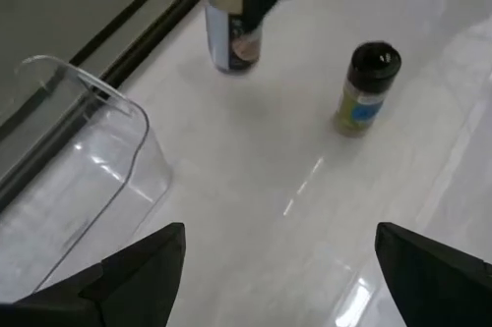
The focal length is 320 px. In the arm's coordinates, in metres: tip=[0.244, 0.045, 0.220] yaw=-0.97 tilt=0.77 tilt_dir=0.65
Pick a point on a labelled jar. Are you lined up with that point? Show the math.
Labelled jar: at (231, 44)
Spot straight below the gripper: (274, 292)
Gap right in the picture: about -0.039 m
Gap up in the picture: about 0.237 m
Picture right, in the arm's axes = (cos(yaw), sin(yaw)) = (cos(-0.97), sin(-0.97)) = (0.565, -0.825)
Picture up, in the arm's axes = (-sin(yaw), cos(yaw)) = (0.825, 0.565)
Move = gap right * picture right + gap up * picture up = -0.039 * (0.565, -0.825) + 0.237 * (0.825, 0.565) = (0.173, 0.166) m
New position = tip + move = (0.244, 0.045) + (0.173, 0.166) = (0.417, 0.211) m
Distance to move = sqrt(0.173^2 + 0.166^2) = 0.240 m
Lined up (within 0.02 m)? 0.240 >= 0.02, so no
